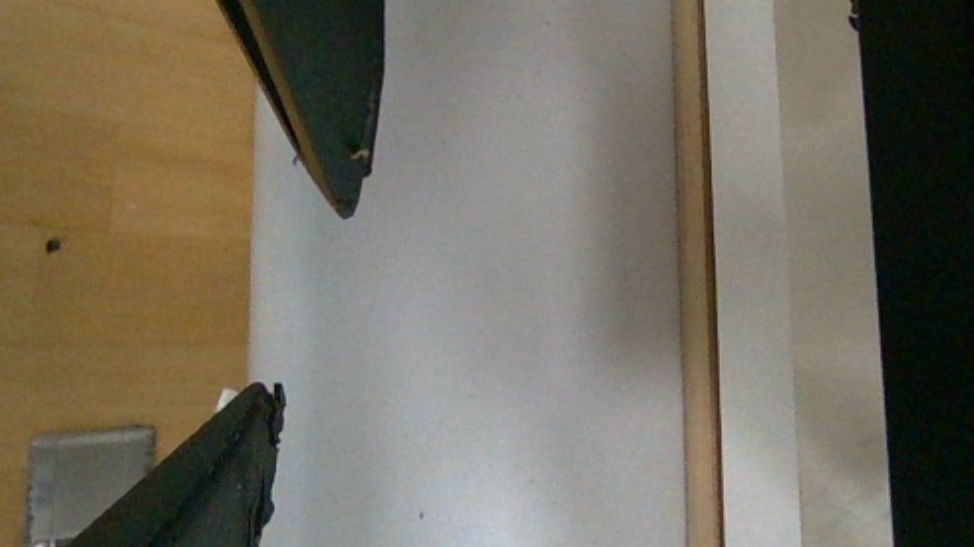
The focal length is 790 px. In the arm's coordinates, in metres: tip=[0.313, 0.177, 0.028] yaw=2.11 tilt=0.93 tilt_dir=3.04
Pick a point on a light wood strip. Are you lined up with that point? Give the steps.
Light wood strip: at (688, 217)
Where the gripper would land if lowered straight down: (207, 361)
Error right in the image: about 0.176 m
Error up in the image: about 0.056 m
Image right, in the arm's axes = (cos(yaw), sin(yaw)) = (cos(2.11), sin(2.11)) = (-0.513, 0.858)
Image up, in the arm's axes = (-sin(yaw), cos(yaw)) = (-0.858, -0.513)
Move = error right * image right + error up * image up = 0.176 * (-0.513, 0.858) + 0.056 * (-0.858, -0.513) = (-0.138, 0.122) m
Target = tip + move = (0.313, 0.177) + (-0.138, 0.122) = (0.175, 0.299) m
Length of the move = sqrt((-0.138)^2 + 0.122^2) = 0.184 m
Lined up (within 0.02 m)? 0.184 >= 0.02, so no
